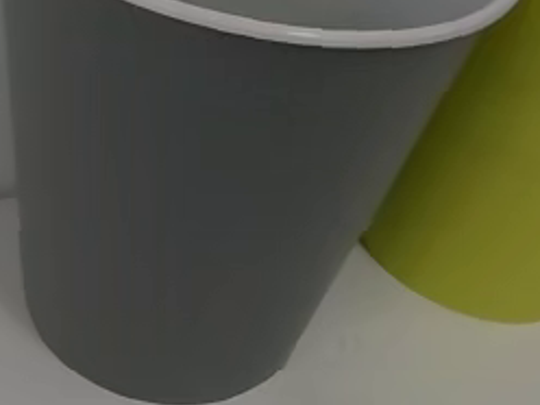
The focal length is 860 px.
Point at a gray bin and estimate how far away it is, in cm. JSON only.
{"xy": [205, 166], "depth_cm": 30.9}
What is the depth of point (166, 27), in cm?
26.6
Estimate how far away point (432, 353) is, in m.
0.48
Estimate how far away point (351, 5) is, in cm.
42.0
